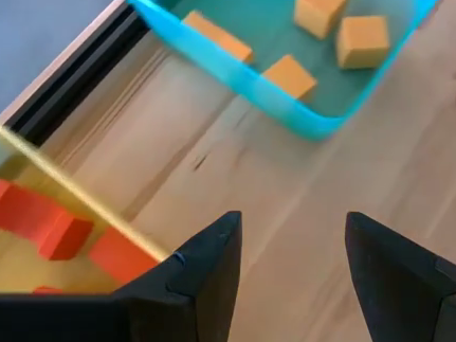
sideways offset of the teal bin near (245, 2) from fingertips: left by 30 millimeters
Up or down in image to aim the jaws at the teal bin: up
